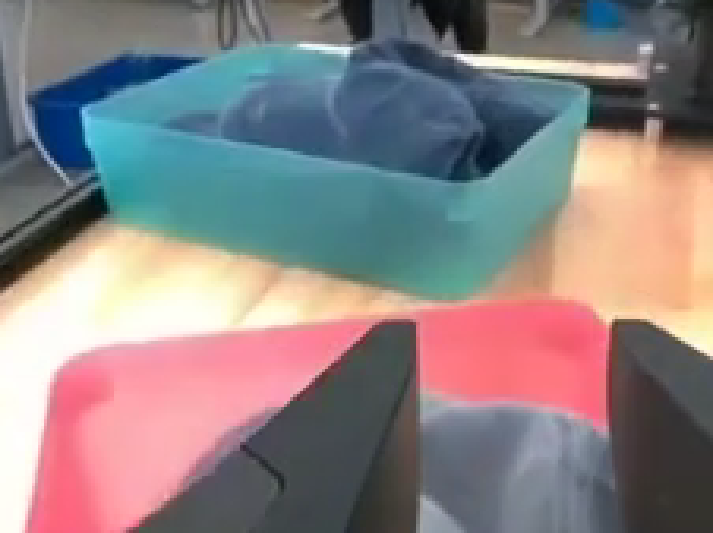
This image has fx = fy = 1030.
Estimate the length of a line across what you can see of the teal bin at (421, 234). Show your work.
True size ≈ 27.9 cm
Edge pixels: (89, 138), (565, 198)
Size in pixels = sqrt((565 - 89)^2 + (198 - 138)^2) = 480 px
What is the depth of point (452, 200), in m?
0.50
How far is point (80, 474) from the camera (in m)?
0.30
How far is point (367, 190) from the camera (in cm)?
51.7
